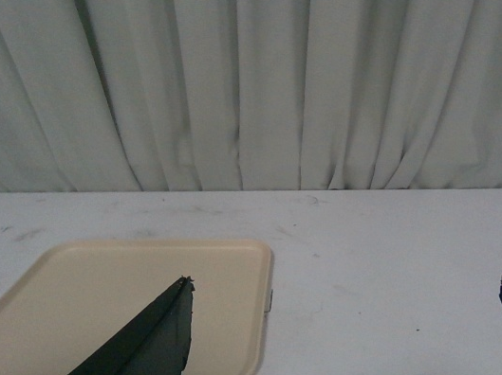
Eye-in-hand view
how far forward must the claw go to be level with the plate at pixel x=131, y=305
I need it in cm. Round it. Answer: 24 cm more.
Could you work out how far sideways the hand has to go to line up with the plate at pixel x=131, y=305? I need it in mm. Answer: Roughly 210 mm left.
